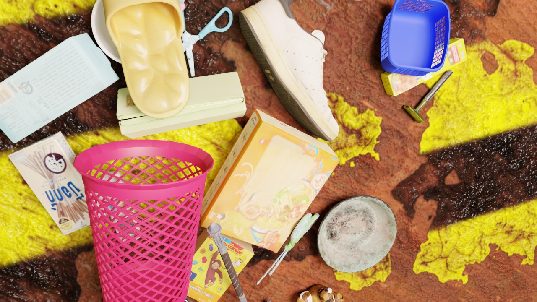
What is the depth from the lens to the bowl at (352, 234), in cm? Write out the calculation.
Edge pixels: (317, 233), (396, 233)
Real size across the view: about 14.9 cm
Apparent size = 396 - 317 = 79 px
Focal length: about 380 px
Distance from the camera = focal length * real size / apparent size = 380 * 14.9 / 79 = 71.7 cm
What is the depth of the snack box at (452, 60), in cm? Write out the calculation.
Edge pixels: (383, 87), (465, 47)
Real size across the view: about 15.7 cm
Apparent size = sqrt((465 - 383)^2 + (87 - 47)^2) = 91 px
Distance from the camera = focal length * real size / apparent size = 380 * 15.7 / 91 = 65.6 cm
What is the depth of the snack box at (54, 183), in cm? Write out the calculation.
Edge pixels: (33, 143), (86, 226)
Real size across the view: about 15.1 cm
Apparent size = sqrt((86 - 33)^2 + (226 - 143)^2) = 98 px
Distance from the camera = focal length * real size / apparent size = 380 * 15.1 / 98 = 58.6 cm
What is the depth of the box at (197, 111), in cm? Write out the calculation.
Edge pixels: (116, 115), (243, 92)
Real size across the view: about 19.5 cm
Apparent size = sqrt((243 - 116)^2 + (115 - 92)^2) = 129 px
Distance from the camera = focal length * real size / apparent size = 380 * 19.5 / 129 = 57.4 cm
